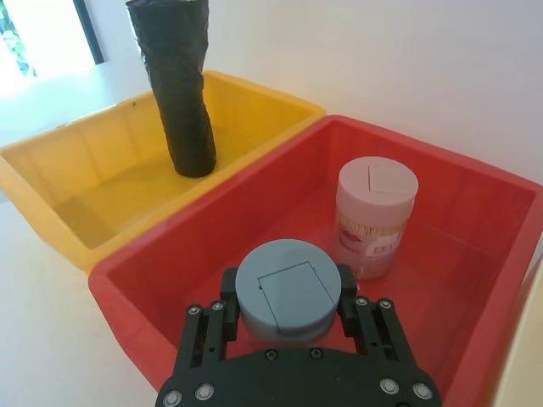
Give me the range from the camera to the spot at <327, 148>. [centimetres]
31.2 centimeters
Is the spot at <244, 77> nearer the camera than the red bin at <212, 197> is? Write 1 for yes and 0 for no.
0
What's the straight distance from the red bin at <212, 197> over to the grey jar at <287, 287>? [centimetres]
9.5 centimeters
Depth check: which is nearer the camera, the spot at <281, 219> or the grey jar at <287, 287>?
the grey jar at <287, 287>
